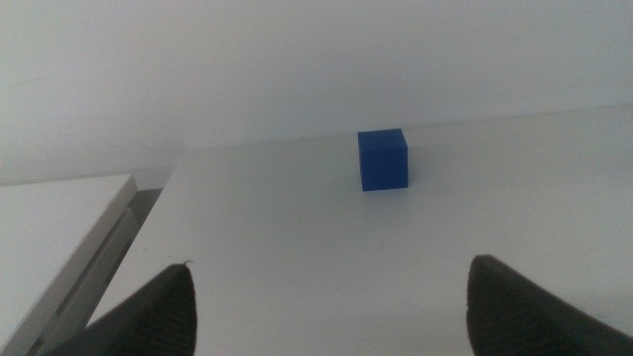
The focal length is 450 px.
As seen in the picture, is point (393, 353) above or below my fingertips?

below

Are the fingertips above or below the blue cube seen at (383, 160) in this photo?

below

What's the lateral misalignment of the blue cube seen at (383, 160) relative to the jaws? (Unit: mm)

right: 70

